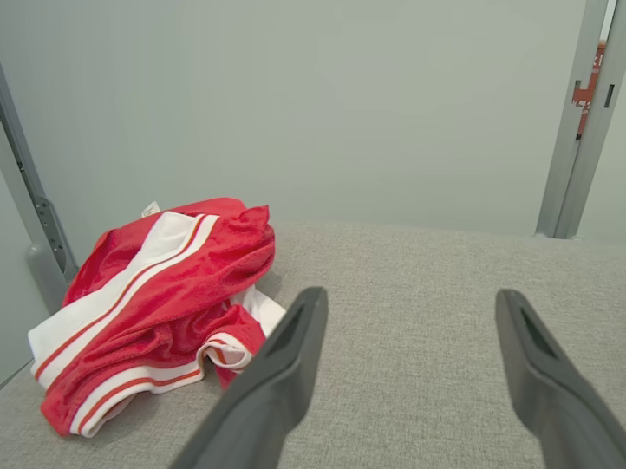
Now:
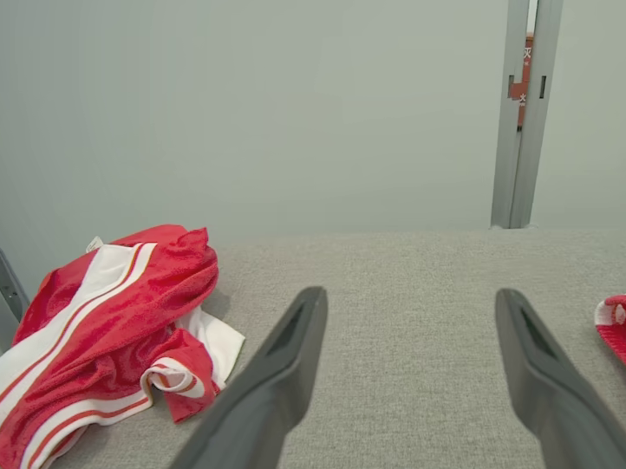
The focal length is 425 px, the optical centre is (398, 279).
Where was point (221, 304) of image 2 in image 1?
[272, 284]
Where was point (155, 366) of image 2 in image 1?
[213, 340]
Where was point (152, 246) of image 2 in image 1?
[214, 218]
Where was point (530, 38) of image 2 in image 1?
[602, 46]
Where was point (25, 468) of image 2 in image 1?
[76, 428]
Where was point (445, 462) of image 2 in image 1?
out of view
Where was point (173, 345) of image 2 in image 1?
[229, 321]
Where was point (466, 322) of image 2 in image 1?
hidden
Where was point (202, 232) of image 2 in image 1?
[264, 210]
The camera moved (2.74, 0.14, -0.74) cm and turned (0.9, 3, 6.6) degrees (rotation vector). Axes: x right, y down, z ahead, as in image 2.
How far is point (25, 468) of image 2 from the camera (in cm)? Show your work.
In image 1: (76, 428)
Lens distortion: too large to triangulate
Estimated depth ≈ 21.6 cm
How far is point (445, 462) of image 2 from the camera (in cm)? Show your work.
In image 1: out of view, so can't triangulate
Estimated depth ≈ 22.5 cm
